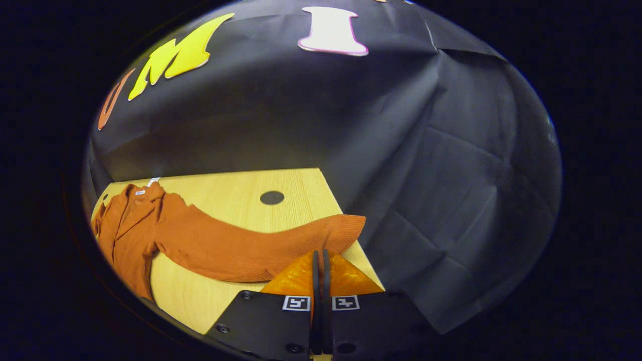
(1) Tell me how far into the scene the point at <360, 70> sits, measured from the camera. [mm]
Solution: 306 millimetres
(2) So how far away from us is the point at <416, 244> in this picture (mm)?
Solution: 434 millimetres
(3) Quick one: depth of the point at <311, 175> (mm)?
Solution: 466 millimetres
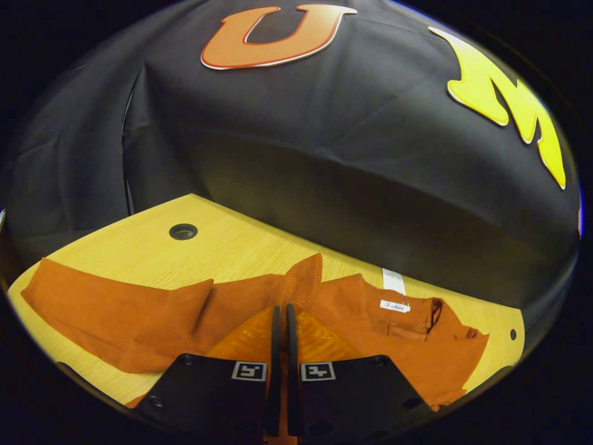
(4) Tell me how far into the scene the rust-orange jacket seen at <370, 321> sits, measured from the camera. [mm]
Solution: 224 millimetres
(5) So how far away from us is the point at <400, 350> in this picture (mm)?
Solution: 176 millimetres
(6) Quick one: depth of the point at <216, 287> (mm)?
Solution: 232 millimetres
